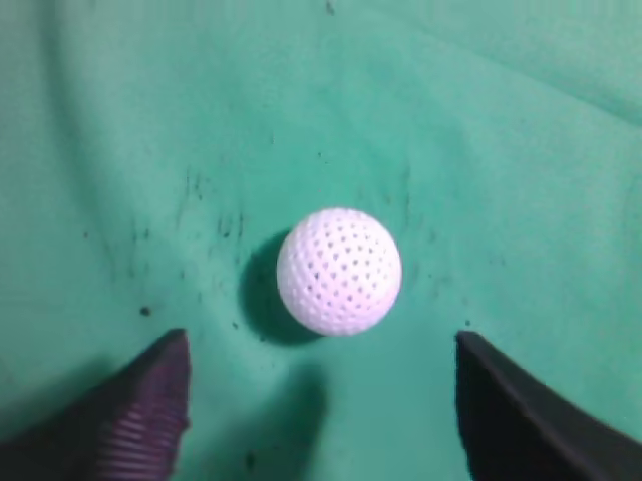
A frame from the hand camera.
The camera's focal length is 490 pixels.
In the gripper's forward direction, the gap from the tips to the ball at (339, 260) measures 0.032 meters.
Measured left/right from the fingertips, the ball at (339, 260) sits 0.007 meters right.
